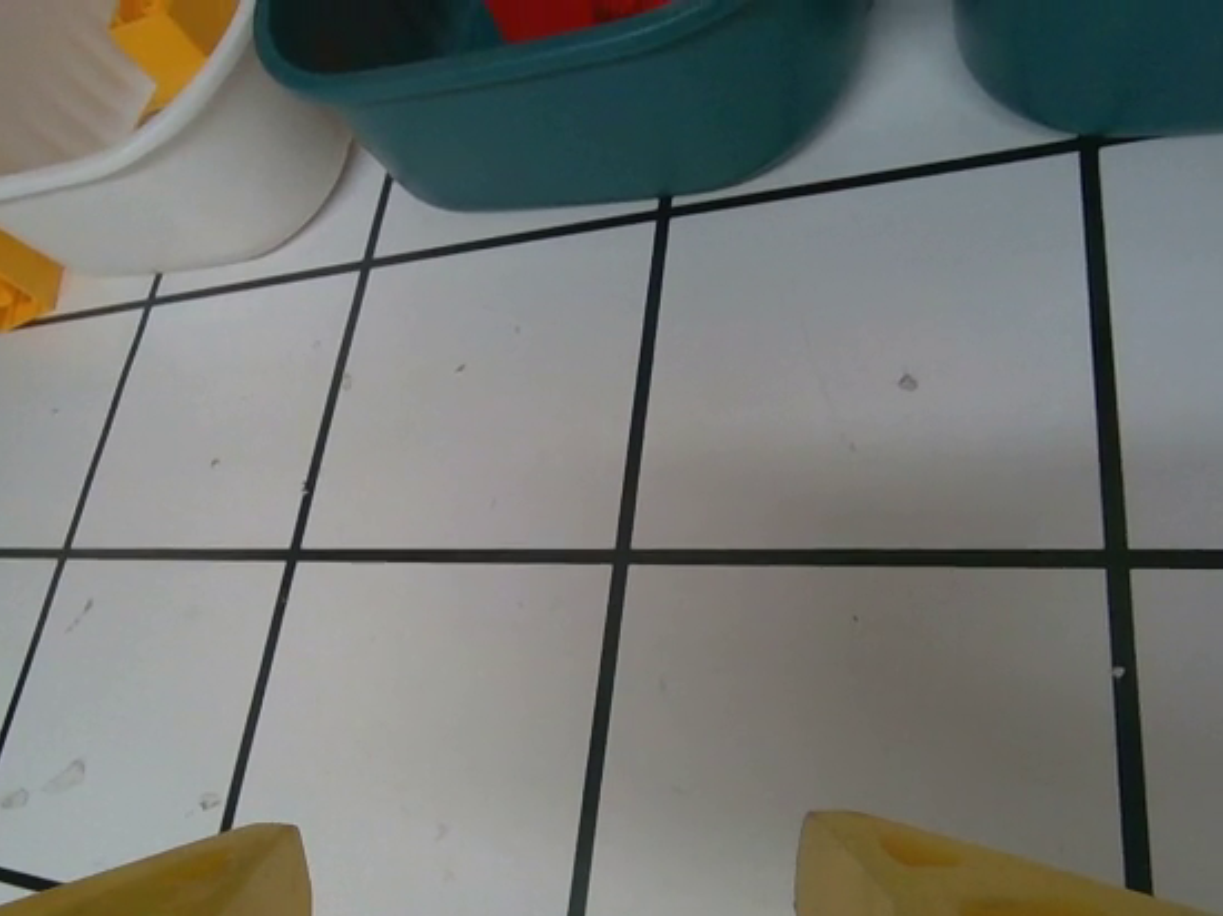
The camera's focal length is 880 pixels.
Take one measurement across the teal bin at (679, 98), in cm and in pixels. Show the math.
True size ≈ 12.5 cm
Edges: (325, 104), (830, 104)
Size in pixels = 830 - 325 = 505 px
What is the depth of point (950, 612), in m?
0.174
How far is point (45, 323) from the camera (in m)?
0.353
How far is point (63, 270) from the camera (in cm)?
36.1
